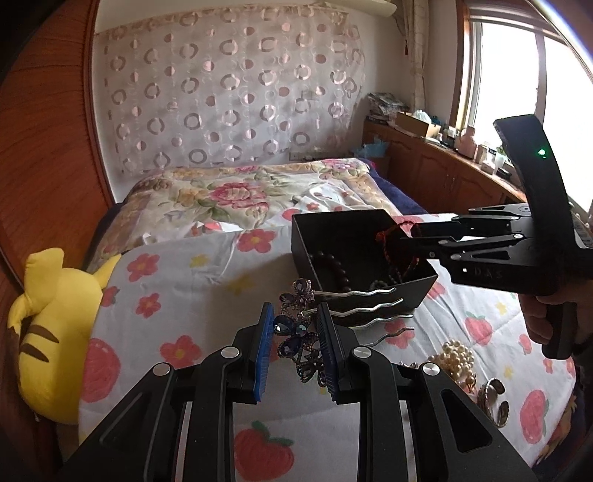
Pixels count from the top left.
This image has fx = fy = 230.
Of pixel 285,209 and pixel 261,126, which lies nearer to the camera?
pixel 285,209
Compare the depth of pixel 415,389 and pixel 343,230. Which is farther?
pixel 343,230
Check: pixel 217,347 nearer than 3 inches to camera?
no
Report the depth value at pixel 434,316. In inches, please.
8.9
For this image, determine the depth of pixel 350,75. In inches, please.
61.7
